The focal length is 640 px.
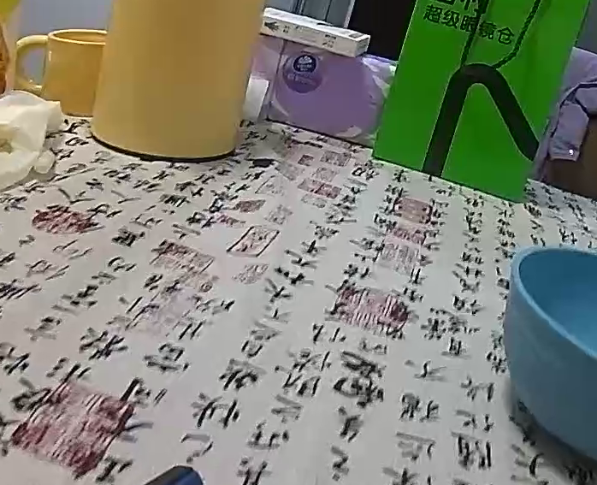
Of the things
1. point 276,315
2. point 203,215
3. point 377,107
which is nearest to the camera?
point 276,315

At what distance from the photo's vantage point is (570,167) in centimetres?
128.2

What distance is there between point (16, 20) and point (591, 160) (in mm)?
1146

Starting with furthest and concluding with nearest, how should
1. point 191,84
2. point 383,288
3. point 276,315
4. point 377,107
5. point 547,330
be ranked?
point 377,107 → point 191,84 → point 383,288 → point 276,315 → point 547,330

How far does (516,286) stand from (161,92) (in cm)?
36.4

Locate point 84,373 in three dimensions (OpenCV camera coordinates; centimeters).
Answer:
(-10.1, 5.8, 28.3)

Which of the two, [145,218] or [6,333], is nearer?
[6,333]

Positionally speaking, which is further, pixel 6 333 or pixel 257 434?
pixel 6 333

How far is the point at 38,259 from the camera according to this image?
36.6cm

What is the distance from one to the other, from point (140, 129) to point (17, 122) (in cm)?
11.5

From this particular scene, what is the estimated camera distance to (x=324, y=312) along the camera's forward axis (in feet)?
1.237

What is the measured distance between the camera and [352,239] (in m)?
0.484

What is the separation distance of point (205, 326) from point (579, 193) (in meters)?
1.157

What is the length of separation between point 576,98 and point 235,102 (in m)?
0.956

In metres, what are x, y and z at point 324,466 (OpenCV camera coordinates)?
(0.009, 0.094, 0.259)

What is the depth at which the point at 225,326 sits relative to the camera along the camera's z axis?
34.0 centimetres

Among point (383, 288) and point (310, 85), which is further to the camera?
point (310, 85)

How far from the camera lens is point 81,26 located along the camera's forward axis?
3.011 meters

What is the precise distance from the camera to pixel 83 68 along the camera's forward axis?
2.017 ft

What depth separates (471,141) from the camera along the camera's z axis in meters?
0.675

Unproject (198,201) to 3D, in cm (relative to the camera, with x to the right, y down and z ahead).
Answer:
(-7.7, -3.2, 49.1)

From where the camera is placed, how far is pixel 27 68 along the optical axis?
65.6cm

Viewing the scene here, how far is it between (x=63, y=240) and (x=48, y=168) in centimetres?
11.3
